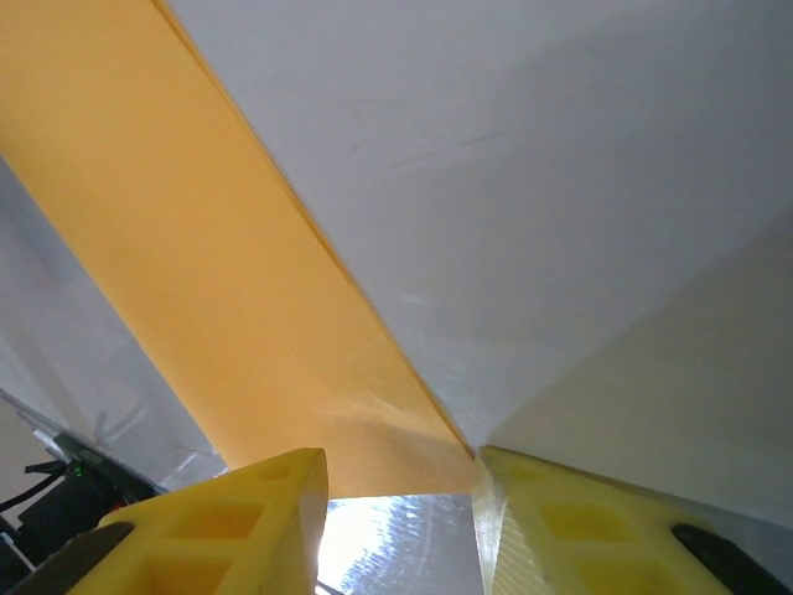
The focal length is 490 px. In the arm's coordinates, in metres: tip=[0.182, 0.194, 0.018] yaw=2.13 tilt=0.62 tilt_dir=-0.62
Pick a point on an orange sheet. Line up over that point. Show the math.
Orange sheet: pixel (133, 151)
Spot straight below the gripper: (423, 441)
Error right in the image ~ -0.072 m
Error up in the image ~ 0.045 m
Image right, in the arm's axes = (cos(yaw), sin(yaw)) = (cos(2.13), sin(2.13)) = (-0.531, 0.848)
Image up, in the arm's axes = (-sin(yaw), cos(yaw)) = (-0.848, -0.531)
Move = error right * image right + error up * image up = -0.072 * (-0.531, 0.848) + 0.045 * (-0.848, -0.531) = (0.000, -0.085) m
New position = tip + move = (0.182, 0.194) + (0.000, -0.085) = (0.182, 0.109) m
Length of the move = sqrt(0.000**2 + (-0.085)**2) = 0.085 m
Lined up before the move (within 0.02 m)? 0.085 >= 0.02, so no
